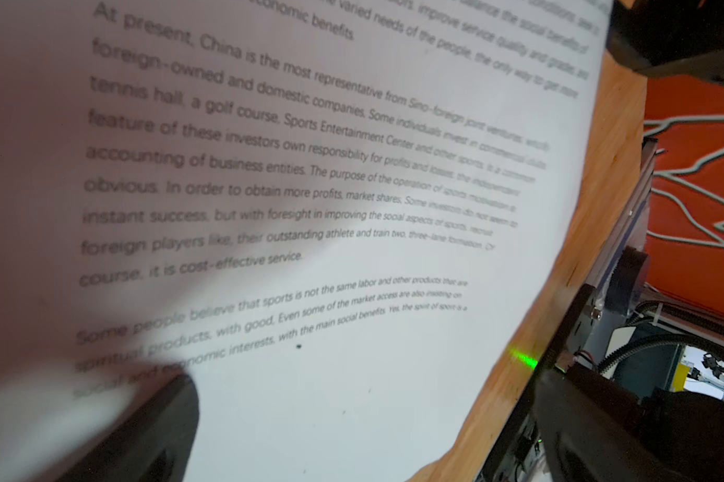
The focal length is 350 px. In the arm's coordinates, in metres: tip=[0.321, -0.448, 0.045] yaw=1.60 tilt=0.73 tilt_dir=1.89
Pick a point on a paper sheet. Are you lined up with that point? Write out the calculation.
Paper sheet: pixel (224, 135)
Where the gripper would land if lowered straight down: (302, 342)
Error right in the image ≈ -0.019 m
Error up in the image ≈ 0.064 m
Image right, in the arm's axes = (cos(yaw), sin(yaw)) = (cos(1.60), sin(1.60)) = (-0.029, 1.000)
Image up, in the arm's axes = (-sin(yaw), cos(yaw)) = (-1.000, -0.029)
Move = error right × image right + error up × image up = -0.019 × (-0.029, 1.000) + 0.064 × (-1.000, -0.029) = (-0.063, -0.021) m
Target = tip + move = (0.321, -0.448) + (-0.063, -0.021) = (0.258, -0.469) m
Distance to move = √((-0.063)² + (-0.021)²) = 0.066 m
Lined up (within 0.02 m)? 0.066 ≥ 0.02, so no
